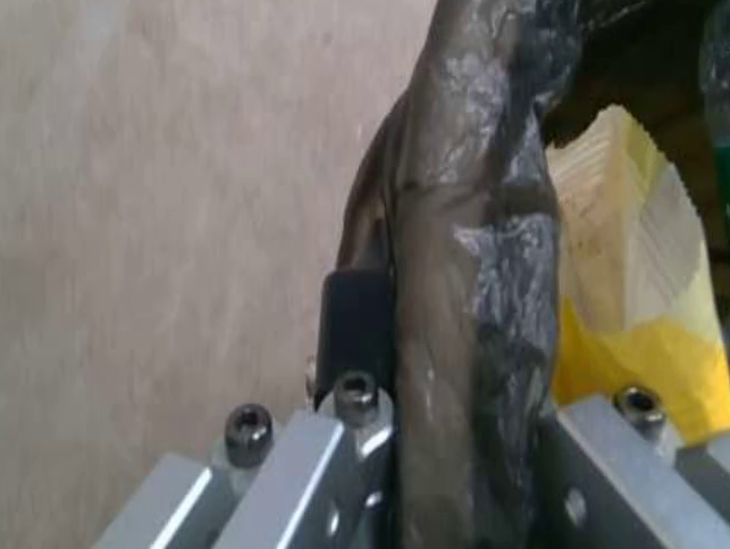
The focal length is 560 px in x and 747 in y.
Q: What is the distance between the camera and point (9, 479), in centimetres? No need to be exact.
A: 36 centimetres
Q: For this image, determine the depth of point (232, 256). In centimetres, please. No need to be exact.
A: 47 centimetres
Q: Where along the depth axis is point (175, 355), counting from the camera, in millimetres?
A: 422 millimetres
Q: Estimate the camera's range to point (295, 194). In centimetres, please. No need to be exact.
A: 52 centimetres
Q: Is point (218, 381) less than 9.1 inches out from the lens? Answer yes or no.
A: No
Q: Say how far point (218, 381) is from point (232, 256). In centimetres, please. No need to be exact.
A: 9 centimetres
